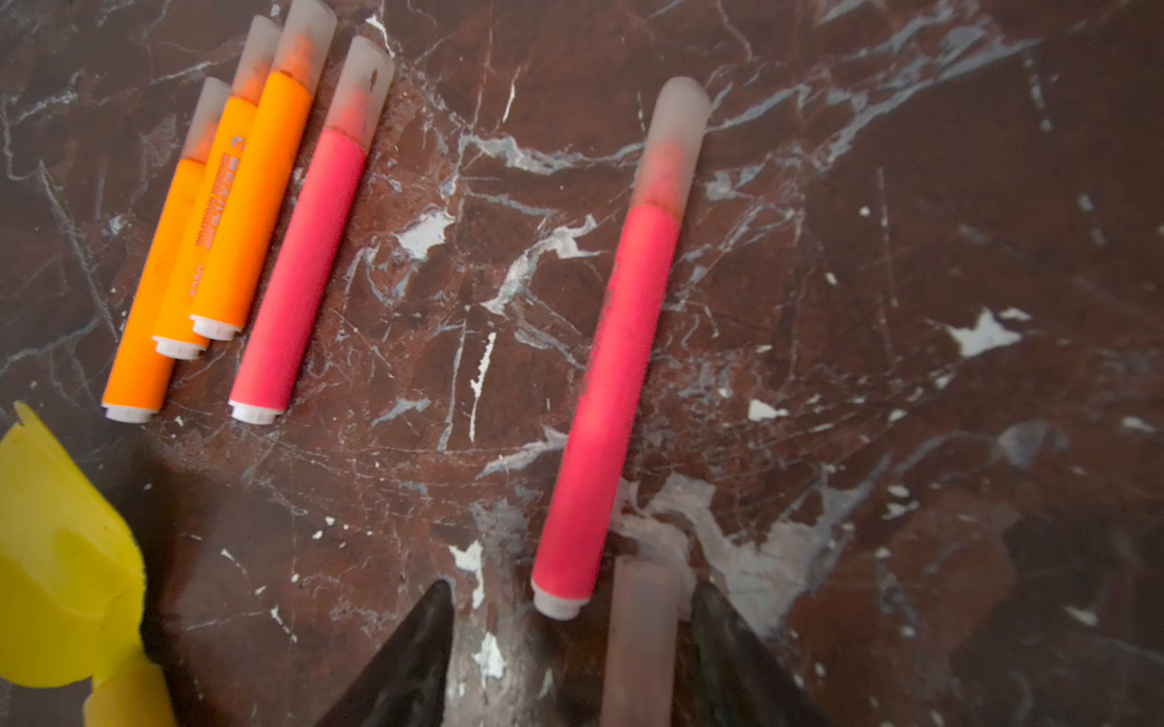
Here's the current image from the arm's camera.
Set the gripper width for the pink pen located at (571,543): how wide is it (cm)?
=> That'd be about 1.4 centimetres.
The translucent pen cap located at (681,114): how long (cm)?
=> It's about 3.5 centimetres long.
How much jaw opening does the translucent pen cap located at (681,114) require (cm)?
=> Looks like 1.4 centimetres.
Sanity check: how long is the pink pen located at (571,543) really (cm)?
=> That's around 13.5 centimetres.
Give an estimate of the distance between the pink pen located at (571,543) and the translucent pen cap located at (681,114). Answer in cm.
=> Best guess: 10.7 centimetres.
